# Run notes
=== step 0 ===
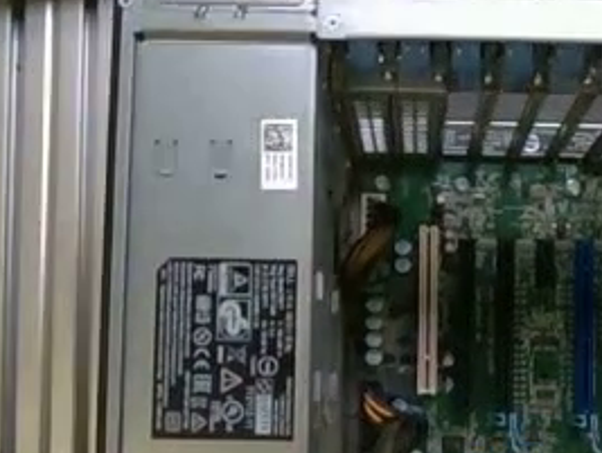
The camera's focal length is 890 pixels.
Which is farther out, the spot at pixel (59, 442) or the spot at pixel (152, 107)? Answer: spot at pixel (59, 442)
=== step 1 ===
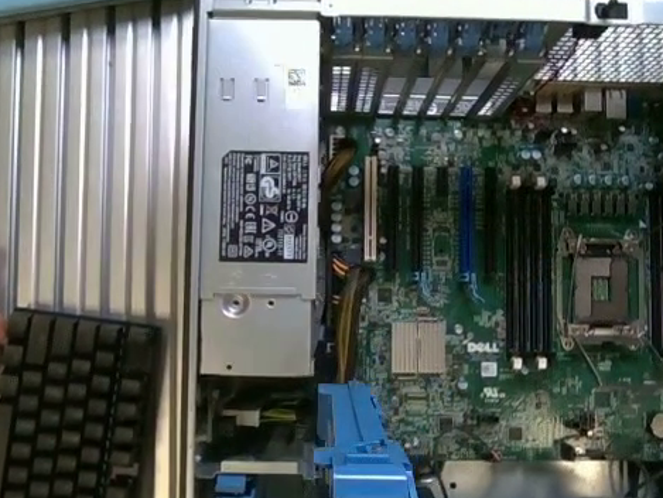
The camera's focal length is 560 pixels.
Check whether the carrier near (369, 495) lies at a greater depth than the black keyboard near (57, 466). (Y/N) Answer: N
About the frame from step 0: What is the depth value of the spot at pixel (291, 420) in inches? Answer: 12.3
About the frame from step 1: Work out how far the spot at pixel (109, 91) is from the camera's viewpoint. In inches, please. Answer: 19.7
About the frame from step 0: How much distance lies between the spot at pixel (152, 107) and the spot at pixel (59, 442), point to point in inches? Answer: 9.1
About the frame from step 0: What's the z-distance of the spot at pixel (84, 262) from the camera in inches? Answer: 19.9
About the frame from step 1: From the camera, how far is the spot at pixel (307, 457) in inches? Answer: 15.2
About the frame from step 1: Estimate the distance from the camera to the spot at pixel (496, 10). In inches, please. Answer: 13.2
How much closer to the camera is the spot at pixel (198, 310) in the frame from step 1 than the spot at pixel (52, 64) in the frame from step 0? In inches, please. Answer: 8.4
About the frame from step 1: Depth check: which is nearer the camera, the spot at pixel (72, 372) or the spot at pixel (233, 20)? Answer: spot at pixel (233, 20)
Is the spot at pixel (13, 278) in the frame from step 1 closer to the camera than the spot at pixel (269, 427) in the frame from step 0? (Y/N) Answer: N
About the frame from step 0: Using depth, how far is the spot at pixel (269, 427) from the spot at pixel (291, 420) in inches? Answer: 0.3
